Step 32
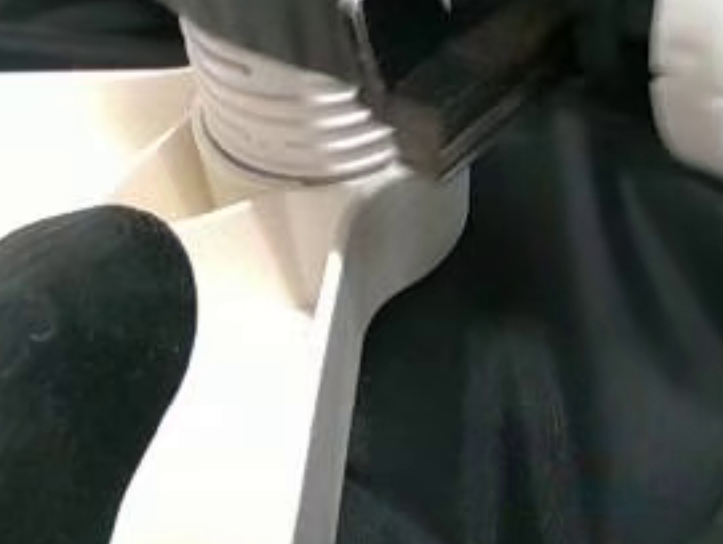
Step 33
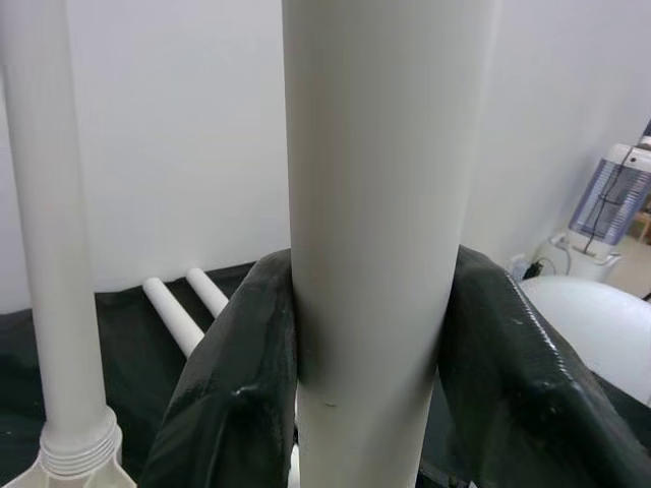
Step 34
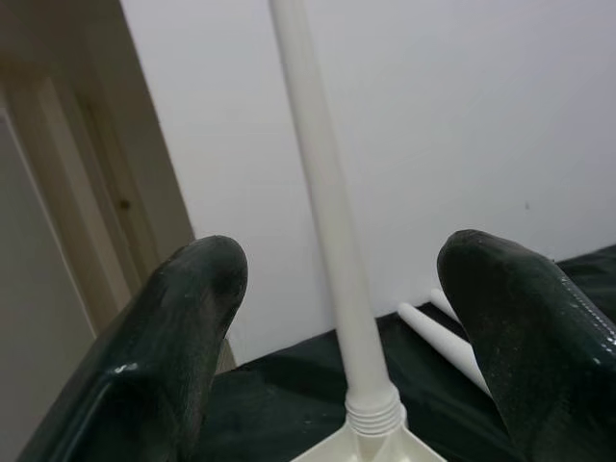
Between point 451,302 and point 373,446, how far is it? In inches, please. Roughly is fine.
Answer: Roughly 10 inches.
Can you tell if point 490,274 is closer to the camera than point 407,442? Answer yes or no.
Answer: yes
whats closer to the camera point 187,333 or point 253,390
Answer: Point 187,333 is in front.
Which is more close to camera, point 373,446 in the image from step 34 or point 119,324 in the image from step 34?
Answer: The closer one is point 119,324 in the image from step 34.
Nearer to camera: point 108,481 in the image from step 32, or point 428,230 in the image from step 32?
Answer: Closer: point 108,481 in the image from step 32
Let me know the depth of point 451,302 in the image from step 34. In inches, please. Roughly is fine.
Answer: About 4 inches.
